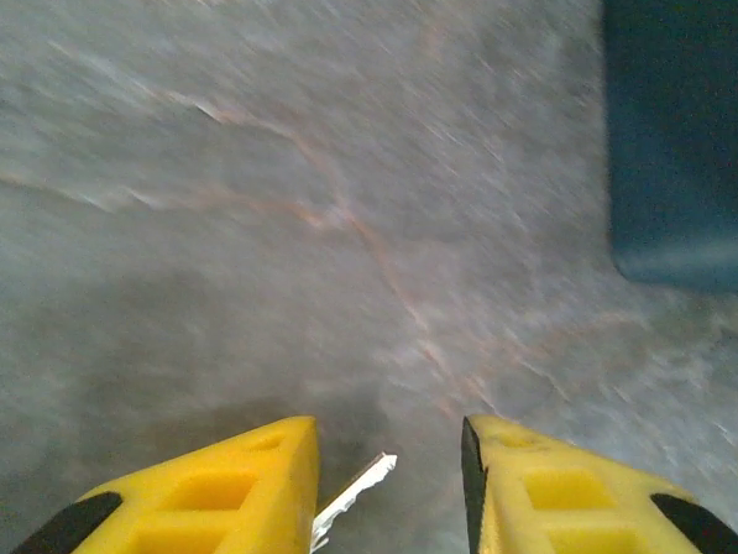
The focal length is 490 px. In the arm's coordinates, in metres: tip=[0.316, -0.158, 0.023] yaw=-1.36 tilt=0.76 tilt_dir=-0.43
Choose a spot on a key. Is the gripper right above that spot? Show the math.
Key: pixel (356, 495)
Spot straight below the gripper: (363, 429)
Error right in the picture ≈ -0.002 m
Error up in the picture ≈ -0.014 m
Picture right, in the arm's axes = (cos(yaw), sin(yaw)) = (cos(-1.36), sin(-1.36)) = (0.209, -0.978)
Picture up, in the arm's axes = (-sin(yaw), cos(yaw)) = (0.978, 0.209)
Move = error right · picture right + error up · picture up = -0.002 · (0.209, -0.978) + (-0.014) · (0.978, 0.209) = (-0.014, -0.001) m
Goal = tip + move = (0.316, -0.158) + (-0.014, -0.001) = (0.302, -0.159) m
Length of the move = √((-0.014)² + (-0.001)²) = 0.014 m
Lined up (within 0.02 m)? 0.014 < 0.02, so yes
